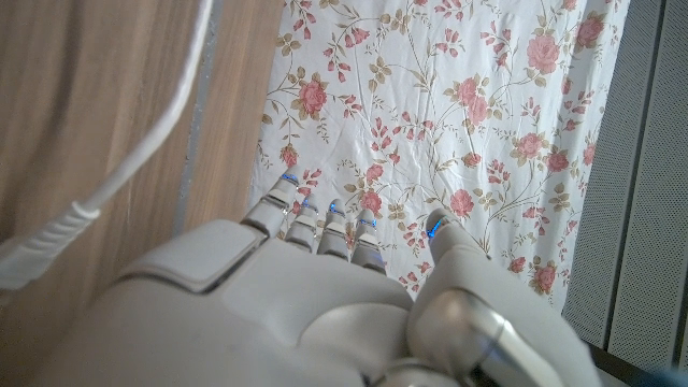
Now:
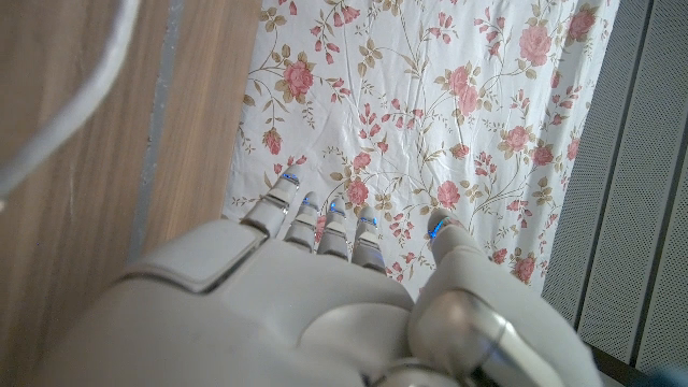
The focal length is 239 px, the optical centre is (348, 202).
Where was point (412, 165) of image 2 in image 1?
[424, 174]
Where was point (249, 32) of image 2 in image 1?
[268, 57]
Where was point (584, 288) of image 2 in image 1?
[612, 299]
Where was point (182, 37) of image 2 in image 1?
[214, 67]
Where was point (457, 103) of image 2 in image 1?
[467, 113]
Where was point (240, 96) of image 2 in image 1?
[259, 115]
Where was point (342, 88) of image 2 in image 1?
[354, 104]
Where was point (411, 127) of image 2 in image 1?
[421, 138]
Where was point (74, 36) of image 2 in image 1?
[138, 74]
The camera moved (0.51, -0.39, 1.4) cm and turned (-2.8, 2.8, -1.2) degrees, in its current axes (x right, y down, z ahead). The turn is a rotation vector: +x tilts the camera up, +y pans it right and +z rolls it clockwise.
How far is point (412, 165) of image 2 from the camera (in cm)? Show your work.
Same point in image 1: (424, 174)
Lens distortion: small
Corrected for the turn = (424, 174) rotated by (2.8, -2.8, 1.2) degrees = (412, 164)
Shift in y = 164 - 165 = -1 px, too small to triangulate
Estimated depth ~ 55.3 cm
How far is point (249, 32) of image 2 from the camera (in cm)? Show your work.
Same point in image 1: (268, 57)
Lens distortion: small, but non-square pixels can throw off triangulation
Estimated depth ~ 40.1 cm
